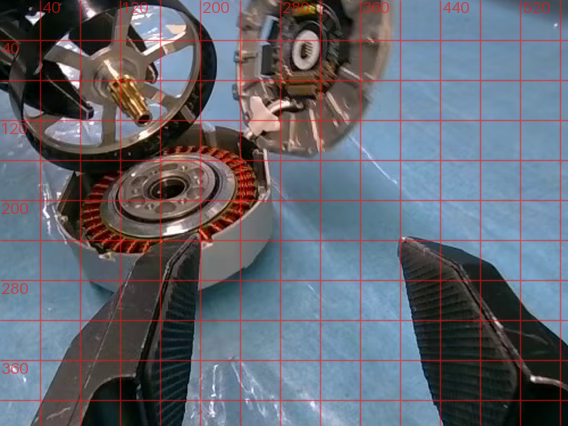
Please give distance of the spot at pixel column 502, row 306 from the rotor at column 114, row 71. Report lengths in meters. About 0.151 m.
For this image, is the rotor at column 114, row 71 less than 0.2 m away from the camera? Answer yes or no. Yes.
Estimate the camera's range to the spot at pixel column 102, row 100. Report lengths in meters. It's about 0.172 m away.
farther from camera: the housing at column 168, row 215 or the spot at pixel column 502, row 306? That's the housing at column 168, row 215.
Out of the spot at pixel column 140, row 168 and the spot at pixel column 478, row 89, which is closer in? The spot at pixel column 140, row 168 is in front.
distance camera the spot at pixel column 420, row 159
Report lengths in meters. I'd estimate 0.266 m.
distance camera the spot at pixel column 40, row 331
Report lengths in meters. I'd estimate 0.182 m.
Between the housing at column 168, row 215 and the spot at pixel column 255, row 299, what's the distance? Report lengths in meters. ~0.051 m
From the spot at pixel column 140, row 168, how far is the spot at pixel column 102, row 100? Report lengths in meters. Straight line: 0.043 m.
